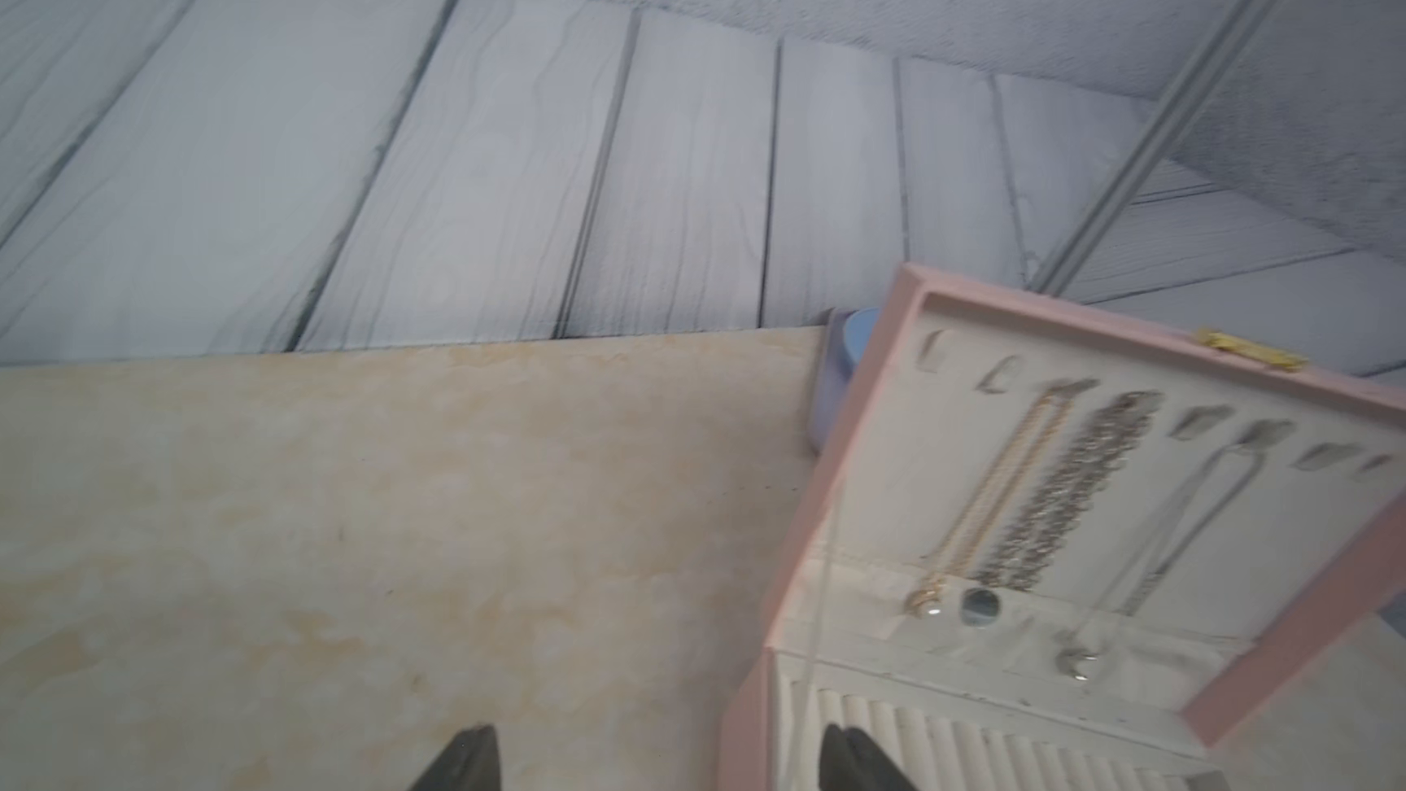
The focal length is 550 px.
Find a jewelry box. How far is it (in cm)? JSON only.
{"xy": [1159, 480], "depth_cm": 23.1}
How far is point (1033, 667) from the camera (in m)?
0.278
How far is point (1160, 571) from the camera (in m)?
0.254
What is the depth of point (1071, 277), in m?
0.690
